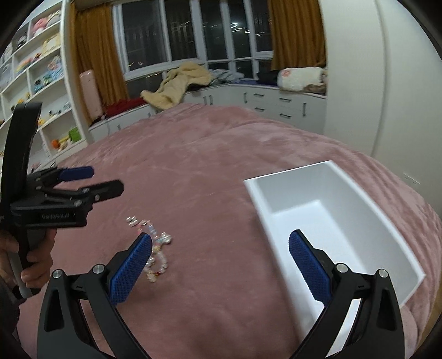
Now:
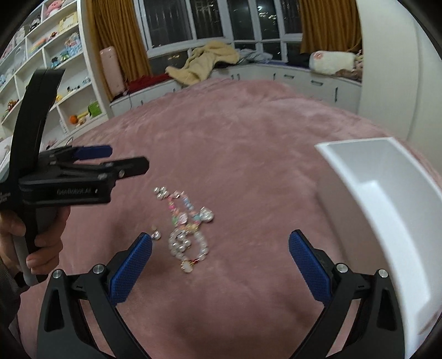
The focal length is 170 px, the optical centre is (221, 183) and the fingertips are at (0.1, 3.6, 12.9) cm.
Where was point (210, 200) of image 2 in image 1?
[169, 226]
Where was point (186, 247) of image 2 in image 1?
[151, 263]
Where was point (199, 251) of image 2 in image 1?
[160, 266]
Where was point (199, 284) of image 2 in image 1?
[160, 290]
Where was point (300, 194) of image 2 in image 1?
[240, 219]
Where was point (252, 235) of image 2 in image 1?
[199, 253]
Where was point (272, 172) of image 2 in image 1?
[220, 200]
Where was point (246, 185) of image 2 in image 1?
[197, 212]
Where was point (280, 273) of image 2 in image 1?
[218, 282]
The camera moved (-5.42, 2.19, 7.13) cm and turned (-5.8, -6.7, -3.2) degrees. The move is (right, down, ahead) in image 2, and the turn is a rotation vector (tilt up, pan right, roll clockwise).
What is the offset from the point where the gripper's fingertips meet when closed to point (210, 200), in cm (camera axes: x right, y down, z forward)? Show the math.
Match in image 1: (169, 226)
Lens distortion: too large to triangulate
Depth ≈ 28.1 cm
Right of the camera = (x - centre x) × depth / focal length = (210 - 221) × 28.1 / 170 = -1.8 cm
Down from the camera = (y - centre y) × depth / focal length = (200 - 183) × 28.1 / 170 = 2.8 cm
From the fingertips = (right, down, depth) - fingertips = (-1.8, 2.8, 28.1) - (0.1, 3.6, 12.9) = (-1.9, -0.8, 15.2) cm
Would the fingertips close on that exact spot? no
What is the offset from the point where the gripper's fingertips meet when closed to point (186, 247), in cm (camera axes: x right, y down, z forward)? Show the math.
Match in image 1: (151, 263)
Lens distortion: too large to triangulate
Depth ≈ 22.7 cm
Right of the camera ≈ -5.0 cm
Down from the camera ≈ 9.1 cm
From the fingertips = (right, down, depth) - fingertips = (-5.0, 9.1, 22.7) - (0.1, 3.6, 12.9) = (-5.1, 5.5, 9.8) cm
Would the fingertips close on that exact spot? no
